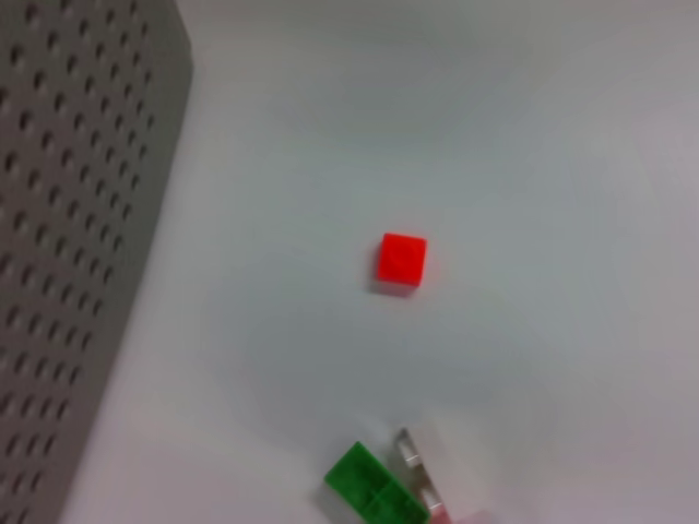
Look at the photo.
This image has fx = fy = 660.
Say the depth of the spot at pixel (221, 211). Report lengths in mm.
246
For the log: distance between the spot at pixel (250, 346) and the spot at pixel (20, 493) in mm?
83
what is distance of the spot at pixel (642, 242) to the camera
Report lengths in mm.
237
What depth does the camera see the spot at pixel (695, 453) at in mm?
219
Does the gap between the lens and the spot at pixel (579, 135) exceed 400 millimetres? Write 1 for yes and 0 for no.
0
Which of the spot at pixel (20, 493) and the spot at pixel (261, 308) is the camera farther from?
spot at pixel (261, 308)
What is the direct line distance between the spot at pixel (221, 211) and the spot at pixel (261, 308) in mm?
40
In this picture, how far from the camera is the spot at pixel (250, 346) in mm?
234
